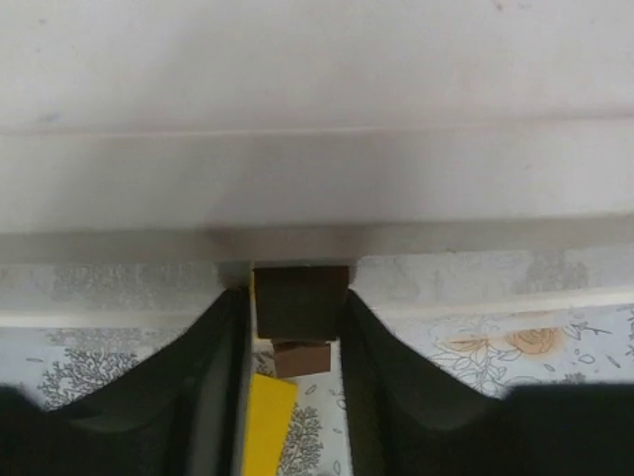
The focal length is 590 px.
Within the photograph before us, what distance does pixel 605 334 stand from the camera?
13.24 inches

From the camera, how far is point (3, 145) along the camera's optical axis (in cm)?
8.9

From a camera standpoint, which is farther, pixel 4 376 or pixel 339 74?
pixel 4 376

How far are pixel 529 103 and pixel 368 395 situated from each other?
55 mm

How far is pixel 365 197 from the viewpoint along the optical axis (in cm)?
8.9

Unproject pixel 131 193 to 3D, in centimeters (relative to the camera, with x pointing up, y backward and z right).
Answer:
(0.7, -8.8, -2.8)

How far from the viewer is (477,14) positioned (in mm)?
100

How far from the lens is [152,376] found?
8.7cm

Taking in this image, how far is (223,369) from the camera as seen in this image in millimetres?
99

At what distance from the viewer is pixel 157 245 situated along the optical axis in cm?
9.2

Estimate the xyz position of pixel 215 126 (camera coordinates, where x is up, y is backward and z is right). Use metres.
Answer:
(0.018, -0.095, -0.017)

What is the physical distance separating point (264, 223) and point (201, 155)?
1.4 cm

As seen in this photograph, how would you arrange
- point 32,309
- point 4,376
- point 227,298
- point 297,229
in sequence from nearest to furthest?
1. point 297,229
2. point 227,298
3. point 32,309
4. point 4,376

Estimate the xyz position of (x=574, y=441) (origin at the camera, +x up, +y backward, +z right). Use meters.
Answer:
(-0.011, -0.033, 0.014)

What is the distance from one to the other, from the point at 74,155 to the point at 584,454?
8.0 cm

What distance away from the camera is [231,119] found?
9.5 cm

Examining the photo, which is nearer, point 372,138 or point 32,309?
point 372,138

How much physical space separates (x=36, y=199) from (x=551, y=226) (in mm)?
79

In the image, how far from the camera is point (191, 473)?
69 mm

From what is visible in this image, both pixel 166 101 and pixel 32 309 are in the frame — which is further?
pixel 32 309

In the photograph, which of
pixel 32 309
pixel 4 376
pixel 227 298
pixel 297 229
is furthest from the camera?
pixel 4 376

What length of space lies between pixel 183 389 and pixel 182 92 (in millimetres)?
48
